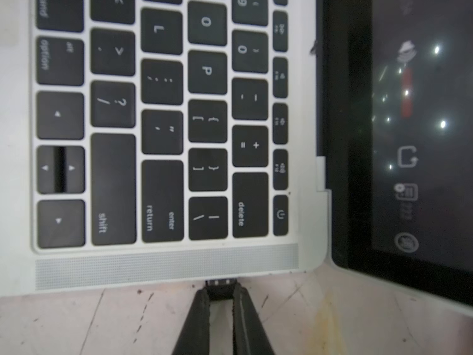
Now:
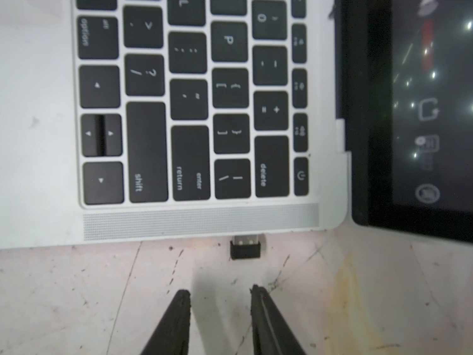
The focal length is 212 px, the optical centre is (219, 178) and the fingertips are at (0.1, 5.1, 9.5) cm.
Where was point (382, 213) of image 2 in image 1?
[361, 257]
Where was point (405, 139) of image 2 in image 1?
[385, 183]
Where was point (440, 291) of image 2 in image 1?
[416, 327]
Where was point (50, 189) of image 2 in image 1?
out of view
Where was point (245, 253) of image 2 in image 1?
[222, 292]
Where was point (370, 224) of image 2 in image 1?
[350, 267]
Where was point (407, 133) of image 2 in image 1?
[387, 178]
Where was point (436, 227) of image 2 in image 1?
[412, 277]
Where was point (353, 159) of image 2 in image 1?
[333, 198]
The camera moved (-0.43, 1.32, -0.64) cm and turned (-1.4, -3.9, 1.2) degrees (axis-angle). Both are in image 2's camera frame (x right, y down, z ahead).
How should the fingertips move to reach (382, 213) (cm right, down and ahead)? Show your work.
In image 1: (361, 257)
Lens distortion: small, but non-square pixels can throw off triangulation
Depth by eye ≈ 9.2 cm
Right of the camera = (x − centre x) × depth / focal length = (382 − 219) × 9.2 / 212 = 7.1 cm
Down from the camera = (y − centre y) × depth / focal length = (213 − 178) × 9.2 / 212 = 1.5 cm
Offset = (right, down, depth) − fingertips = (7.1, 1.5, 9.2) − (0.1, 5.1, 9.5) = (7.0, -3.6, -0.3) cm
Would the fingertips close on that exact spot? no
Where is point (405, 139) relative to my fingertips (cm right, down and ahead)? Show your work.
In image 1: (385, 183)
Lens distortion: small
With the camera's turn undone = (385, 183) rotated by (1.4, 3.9, -1.2) degrees = (410, 174)
Disparity in y = 174 − 139 = 35 px
Pixels from centre = 174 − 178 = -4 px
Depth = (focal length × move down − pixels from centre × move ahead) / disparity = (212 × 1.32 − (-4) × (-0.64)) / 35 = (279.84 − 2.56) / 35 = 277.28 / 35 = 7.9 cm
Right of the camera = (x − centre x) × depth / focal length = (405 − 219) × 7.9 / 212 = 6.9 cm
Down from the camera = (y − centre y) × depth / focal length = (139 − 178) × 7.9 / 212 = -1.5 cm
Offset = (right, down, depth) − fingertips = (6.9, -1.5, 7.9) − (0.1, 5.1, 9.5) = (6.8, -6.6, -1.6) cm
Would the fingertips close on that exact spot? no
